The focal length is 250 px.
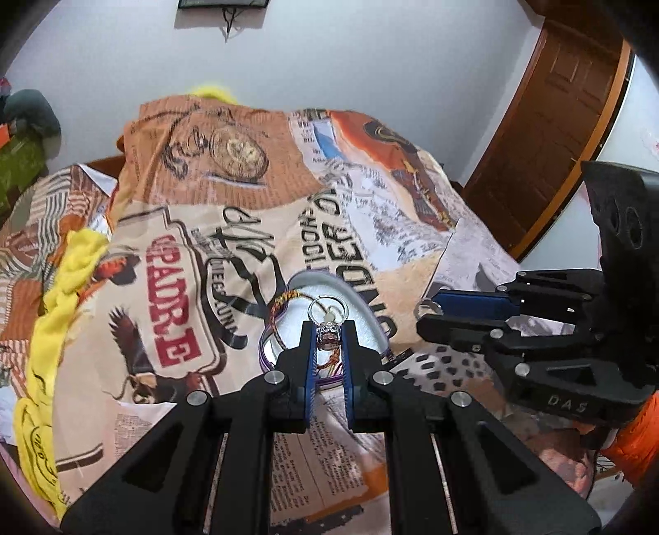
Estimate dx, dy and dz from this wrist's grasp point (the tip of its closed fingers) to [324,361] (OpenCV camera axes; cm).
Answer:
(-0.5, 3.8, 5.1)

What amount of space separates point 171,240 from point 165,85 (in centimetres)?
106.3

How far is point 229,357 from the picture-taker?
18.8 centimetres

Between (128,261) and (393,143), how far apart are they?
0.64 metres

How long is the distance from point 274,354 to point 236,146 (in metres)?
0.41

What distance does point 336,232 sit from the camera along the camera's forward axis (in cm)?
31.3

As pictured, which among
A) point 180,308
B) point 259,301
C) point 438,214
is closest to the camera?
point 180,308

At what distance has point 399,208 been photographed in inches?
16.24

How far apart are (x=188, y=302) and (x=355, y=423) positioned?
17.8cm

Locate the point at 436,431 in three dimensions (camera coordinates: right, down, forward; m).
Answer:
(0.033, 0.051, 0.061)

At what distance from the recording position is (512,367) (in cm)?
8.1

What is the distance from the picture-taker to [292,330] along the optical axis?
196mm

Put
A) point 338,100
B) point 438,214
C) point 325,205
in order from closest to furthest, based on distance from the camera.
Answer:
1. point 325,205
2. point 438,214
3. point 338,100

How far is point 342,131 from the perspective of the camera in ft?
2.03

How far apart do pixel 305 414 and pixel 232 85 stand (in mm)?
1330

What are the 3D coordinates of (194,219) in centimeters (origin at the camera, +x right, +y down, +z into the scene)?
(-20.7, -7.0, 34.1)

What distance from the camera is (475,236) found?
1.254 feet

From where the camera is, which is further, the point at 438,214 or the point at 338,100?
the point at 338,100

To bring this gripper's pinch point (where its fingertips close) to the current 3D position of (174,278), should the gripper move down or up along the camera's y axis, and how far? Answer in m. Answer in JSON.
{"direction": "up", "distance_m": 0.023}

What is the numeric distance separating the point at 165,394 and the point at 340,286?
0.564 feet

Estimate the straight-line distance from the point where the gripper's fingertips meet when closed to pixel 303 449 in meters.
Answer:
0.10

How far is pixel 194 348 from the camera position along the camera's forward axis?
177 millimetres

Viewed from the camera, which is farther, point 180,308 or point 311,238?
point 311,238

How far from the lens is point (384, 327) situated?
23.7 centimetres

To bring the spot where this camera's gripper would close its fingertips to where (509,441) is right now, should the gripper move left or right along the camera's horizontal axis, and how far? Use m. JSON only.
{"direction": "right", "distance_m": 0.048}

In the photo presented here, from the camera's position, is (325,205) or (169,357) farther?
(325,205)

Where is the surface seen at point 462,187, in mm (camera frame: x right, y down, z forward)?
(1203, -703, 2013)
